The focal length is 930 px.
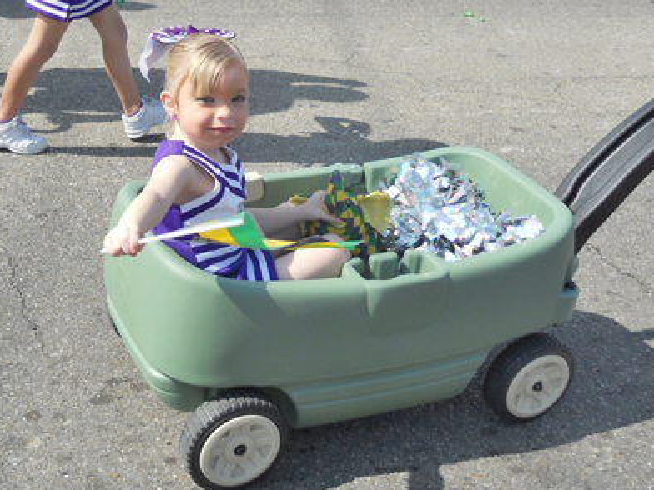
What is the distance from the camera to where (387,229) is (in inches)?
114

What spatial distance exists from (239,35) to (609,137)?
123 inches

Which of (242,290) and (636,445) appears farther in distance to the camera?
(636,445)

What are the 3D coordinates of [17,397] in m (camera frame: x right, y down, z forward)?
(-0.87, 0.43, 2.56)

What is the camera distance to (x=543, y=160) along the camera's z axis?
4468 mm

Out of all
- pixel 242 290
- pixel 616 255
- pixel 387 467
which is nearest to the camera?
pixel 242 290

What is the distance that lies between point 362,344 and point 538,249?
21.3 inches

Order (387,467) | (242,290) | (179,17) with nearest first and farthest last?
(242,290)
(387,467)
(179,17)

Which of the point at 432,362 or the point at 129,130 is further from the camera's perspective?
the point at 129,130

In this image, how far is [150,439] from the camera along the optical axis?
2.51 m

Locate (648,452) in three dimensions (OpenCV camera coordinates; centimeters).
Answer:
(89, 58, 276)

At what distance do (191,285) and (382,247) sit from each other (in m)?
0.87

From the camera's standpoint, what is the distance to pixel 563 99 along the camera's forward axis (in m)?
5.28

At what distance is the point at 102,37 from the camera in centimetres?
375

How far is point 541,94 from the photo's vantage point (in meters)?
5.31

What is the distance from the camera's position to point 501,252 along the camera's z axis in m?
2.48

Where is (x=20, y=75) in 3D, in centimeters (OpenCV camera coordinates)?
(-125, -69, 364)

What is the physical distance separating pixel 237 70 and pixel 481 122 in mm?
2593

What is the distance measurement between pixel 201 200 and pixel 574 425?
1279mm

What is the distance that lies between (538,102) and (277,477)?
3291 millimetres

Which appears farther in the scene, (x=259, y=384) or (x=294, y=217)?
(x=294, y=217)

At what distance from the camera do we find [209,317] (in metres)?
2.17

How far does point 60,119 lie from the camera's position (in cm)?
423
